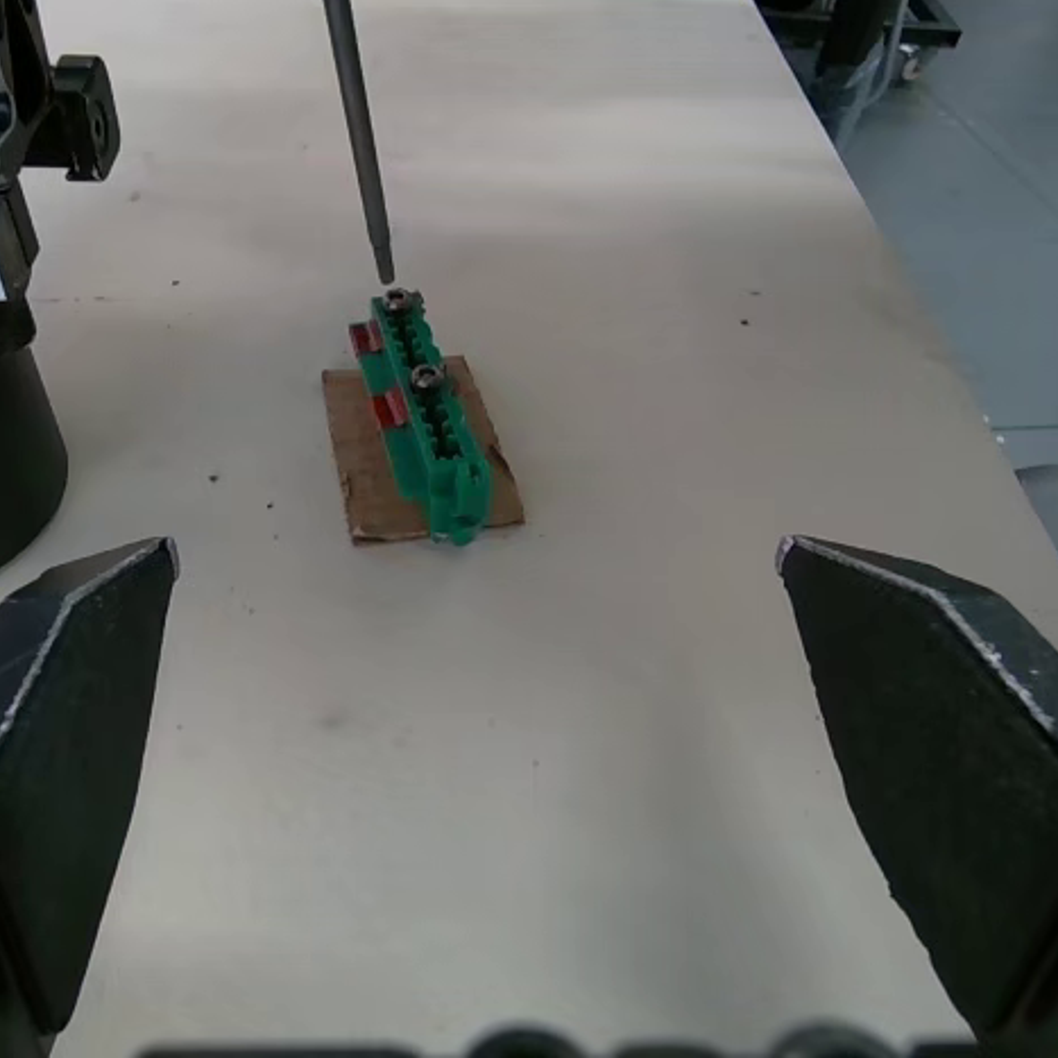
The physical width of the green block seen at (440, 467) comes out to 0.5 in.
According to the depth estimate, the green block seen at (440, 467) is 5.1 in from the camera.
